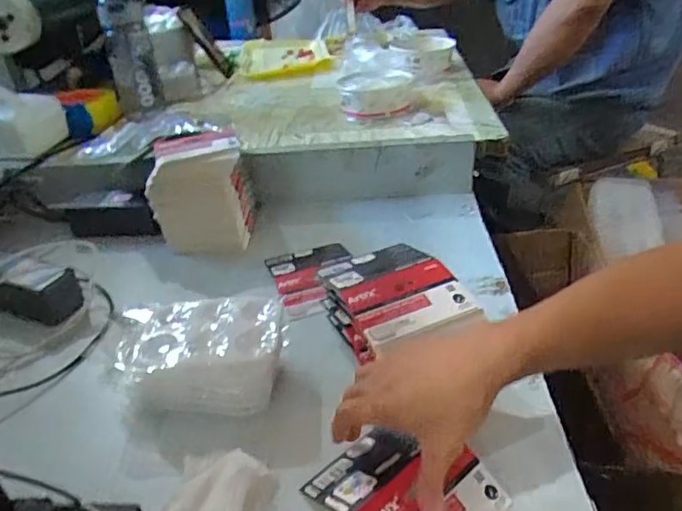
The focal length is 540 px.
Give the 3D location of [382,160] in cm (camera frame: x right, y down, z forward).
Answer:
(5.8, -13.4, 76.9)

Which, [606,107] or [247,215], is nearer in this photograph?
[247,215]

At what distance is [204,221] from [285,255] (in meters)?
0.116

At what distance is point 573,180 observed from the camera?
1.210 meters

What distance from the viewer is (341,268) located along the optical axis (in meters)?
0.523

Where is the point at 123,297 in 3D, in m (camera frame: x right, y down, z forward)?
(-0.258, 0.050, 0.632)

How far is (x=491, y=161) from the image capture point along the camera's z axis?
1090 millimetres

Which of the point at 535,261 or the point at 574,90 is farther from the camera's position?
the point at 574,90

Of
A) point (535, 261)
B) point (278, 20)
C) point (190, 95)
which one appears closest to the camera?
point (535, 261)

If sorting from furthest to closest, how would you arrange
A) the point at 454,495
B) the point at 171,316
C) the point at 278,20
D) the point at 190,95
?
1. the point at 278,20
2. the point at 190,95
3. the point at 171,316
4. the point at 454,495

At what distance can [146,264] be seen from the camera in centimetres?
69.0

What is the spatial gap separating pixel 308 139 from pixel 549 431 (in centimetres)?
53.8

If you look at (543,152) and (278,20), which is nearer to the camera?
(543,152)

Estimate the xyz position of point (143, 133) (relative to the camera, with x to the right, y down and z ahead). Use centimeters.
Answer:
(-32.4, -20.0, 87.5)

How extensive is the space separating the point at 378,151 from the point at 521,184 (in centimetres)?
53.5

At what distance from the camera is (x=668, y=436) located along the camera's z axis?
23.84 inches

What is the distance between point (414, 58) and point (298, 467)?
2.720 feet

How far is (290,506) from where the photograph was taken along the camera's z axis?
395 mm

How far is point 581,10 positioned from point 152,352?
825mm

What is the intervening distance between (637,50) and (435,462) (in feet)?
3.269

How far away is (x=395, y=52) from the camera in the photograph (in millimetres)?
1039

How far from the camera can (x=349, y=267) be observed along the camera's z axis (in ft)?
1.713

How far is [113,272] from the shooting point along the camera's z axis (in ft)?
2.156
